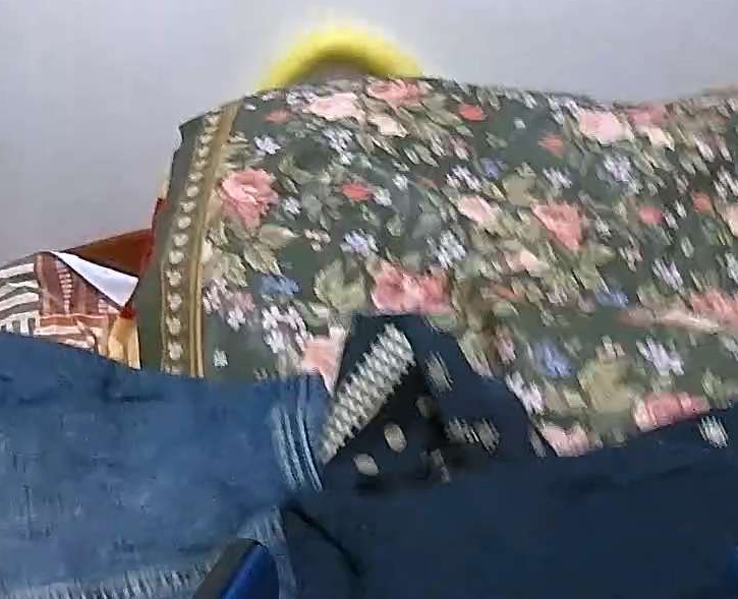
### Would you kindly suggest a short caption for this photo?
Floral and blue fabrics close together

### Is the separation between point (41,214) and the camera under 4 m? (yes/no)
Yes.

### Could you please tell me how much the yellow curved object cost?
I'm sorry, but its price can't be told from the photo.

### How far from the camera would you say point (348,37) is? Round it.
1.22 m.

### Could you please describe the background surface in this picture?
A plain, pale grey surface

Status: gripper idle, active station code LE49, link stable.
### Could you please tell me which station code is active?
The active station code is LE49.

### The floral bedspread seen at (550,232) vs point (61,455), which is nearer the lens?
Point (61,455).

